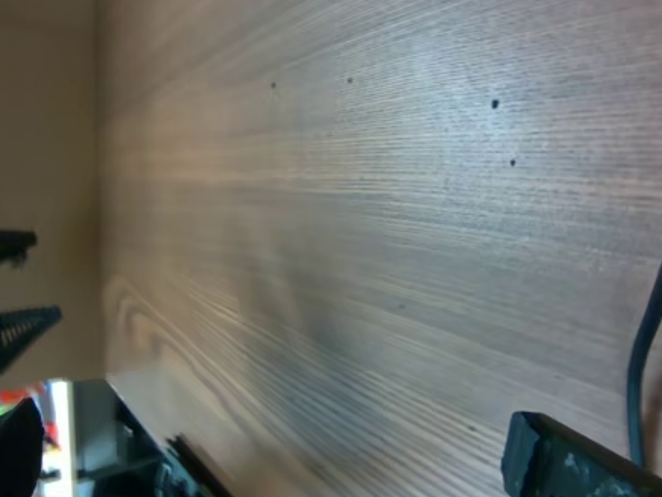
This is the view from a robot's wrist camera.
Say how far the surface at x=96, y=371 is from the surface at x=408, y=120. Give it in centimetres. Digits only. 90.8
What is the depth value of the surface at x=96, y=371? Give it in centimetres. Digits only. 97.1
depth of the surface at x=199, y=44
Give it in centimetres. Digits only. 54.7
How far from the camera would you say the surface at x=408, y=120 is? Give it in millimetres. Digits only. 321
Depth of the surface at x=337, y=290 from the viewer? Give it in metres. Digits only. 0.385
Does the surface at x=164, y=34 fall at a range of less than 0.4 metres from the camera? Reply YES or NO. NO
